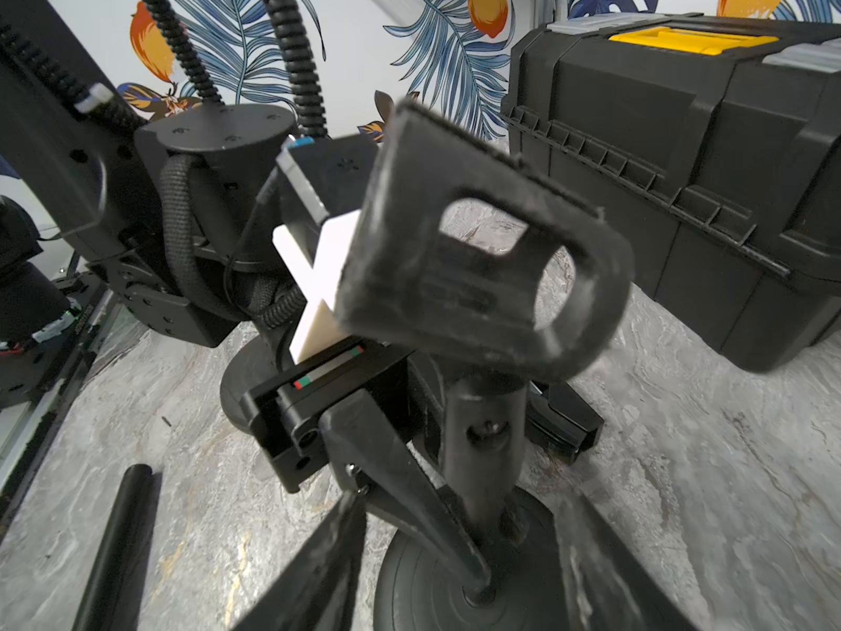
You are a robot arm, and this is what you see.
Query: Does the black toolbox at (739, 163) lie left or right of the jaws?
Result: right
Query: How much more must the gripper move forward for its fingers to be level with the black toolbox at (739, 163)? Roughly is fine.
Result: 7 in
